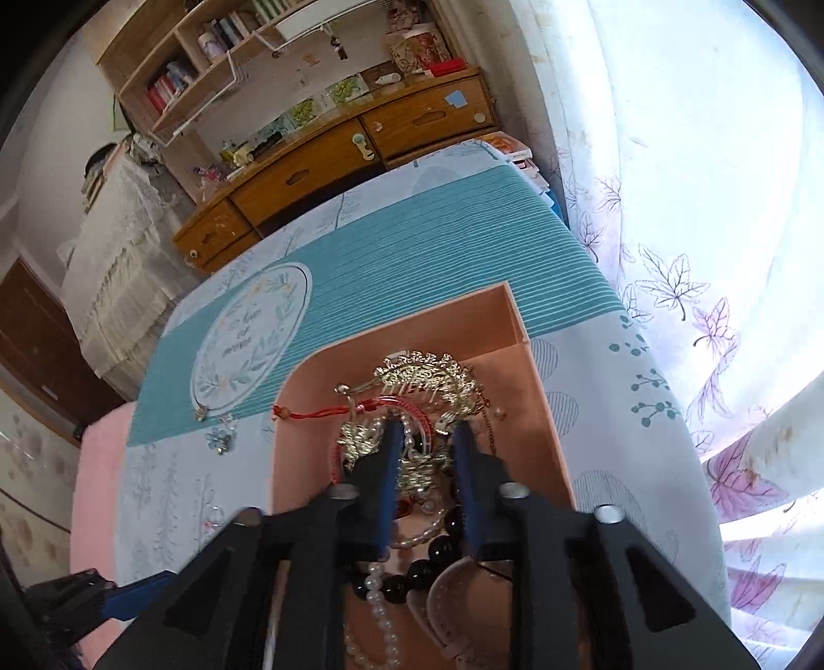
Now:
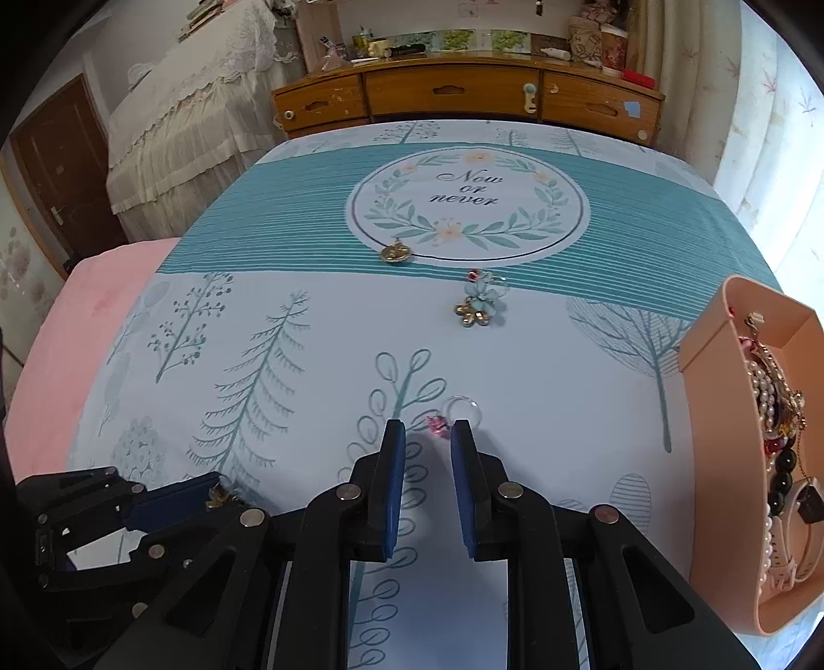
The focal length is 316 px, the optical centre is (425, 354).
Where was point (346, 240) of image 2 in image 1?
[190, 406]
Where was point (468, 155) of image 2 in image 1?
[254, 289]
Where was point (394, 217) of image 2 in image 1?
[207, 379]
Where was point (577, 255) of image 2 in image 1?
[280, 368]
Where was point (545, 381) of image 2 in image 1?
[246, 480]
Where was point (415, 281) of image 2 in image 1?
[208, 429]
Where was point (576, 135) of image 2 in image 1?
[348, 197]
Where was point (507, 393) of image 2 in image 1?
[233, 491]
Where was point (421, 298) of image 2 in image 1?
[209, 440]
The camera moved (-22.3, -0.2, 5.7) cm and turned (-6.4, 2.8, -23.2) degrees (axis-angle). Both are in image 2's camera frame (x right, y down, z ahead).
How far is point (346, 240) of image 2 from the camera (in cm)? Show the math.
Same point in image 1: (190, 406)
Lens distortion: too large to triangulate
Depth ≈ 21.4 cm
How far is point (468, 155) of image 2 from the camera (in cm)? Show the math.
Same point in image 1: (254, 289)
Lens distortion: too large to triangulate
Depth ≈ 27.6 cm
